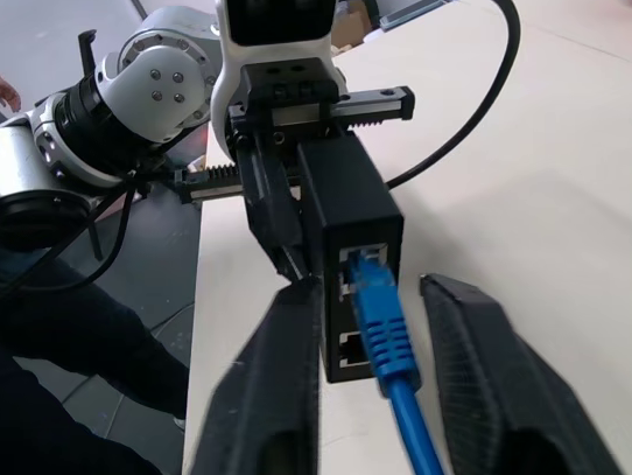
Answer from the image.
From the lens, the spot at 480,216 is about 11.4 in away.
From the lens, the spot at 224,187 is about 7.6 in away.
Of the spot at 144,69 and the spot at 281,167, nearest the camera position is the spot at 281,167.
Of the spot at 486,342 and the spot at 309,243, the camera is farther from the spot at 309,243.
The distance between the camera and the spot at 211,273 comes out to 14.2 in.
